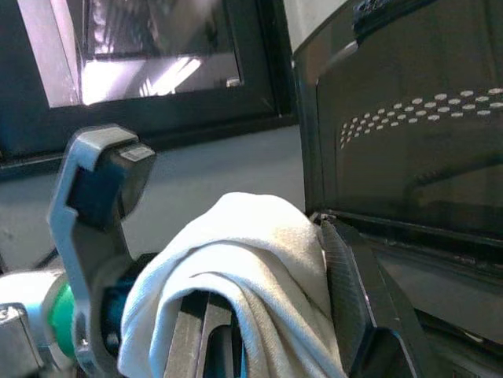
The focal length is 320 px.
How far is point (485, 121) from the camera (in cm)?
30.3
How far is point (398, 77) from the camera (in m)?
0.37
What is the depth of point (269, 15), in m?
0.71
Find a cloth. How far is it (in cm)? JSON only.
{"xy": [252, 251], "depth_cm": 8.5}
